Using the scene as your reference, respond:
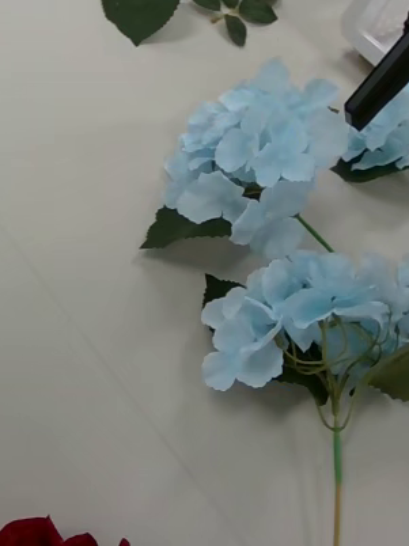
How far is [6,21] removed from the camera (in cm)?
46.5

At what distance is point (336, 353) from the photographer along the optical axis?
0.346 meters

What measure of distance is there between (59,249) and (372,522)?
0.891 feet

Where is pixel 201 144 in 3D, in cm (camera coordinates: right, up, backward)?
(-0.2, 9.8, -40.0)

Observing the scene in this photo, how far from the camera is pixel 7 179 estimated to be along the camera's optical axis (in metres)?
0.382

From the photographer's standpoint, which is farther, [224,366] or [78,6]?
[78,6]

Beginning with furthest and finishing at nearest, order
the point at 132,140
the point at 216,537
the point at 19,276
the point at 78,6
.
the point at 78,6 > the point at 132,140 > the point at 19,276 > the point at 216,537

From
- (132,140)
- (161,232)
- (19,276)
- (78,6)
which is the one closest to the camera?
(19,276)

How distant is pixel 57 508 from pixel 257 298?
160 millimetres

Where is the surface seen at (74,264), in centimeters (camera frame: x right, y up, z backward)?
(-9.0, 0.7, -36.7)

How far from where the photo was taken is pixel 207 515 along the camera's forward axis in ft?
1.036

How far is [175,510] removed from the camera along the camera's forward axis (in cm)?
31.1

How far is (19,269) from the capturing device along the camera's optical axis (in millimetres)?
351

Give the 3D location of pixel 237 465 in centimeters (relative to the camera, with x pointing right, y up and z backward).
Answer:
(2.0, -11.8, -33.7)

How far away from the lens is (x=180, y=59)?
523mm

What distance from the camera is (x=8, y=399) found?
12.15 inches

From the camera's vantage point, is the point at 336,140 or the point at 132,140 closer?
the point at 336,140

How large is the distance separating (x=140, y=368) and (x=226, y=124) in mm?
183

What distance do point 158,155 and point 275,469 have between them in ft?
0.851

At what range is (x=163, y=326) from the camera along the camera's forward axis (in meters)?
0.367

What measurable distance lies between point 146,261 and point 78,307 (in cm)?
6.2

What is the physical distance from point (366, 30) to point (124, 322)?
49.1 cm

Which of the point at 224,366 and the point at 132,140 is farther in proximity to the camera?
the point at 132,140
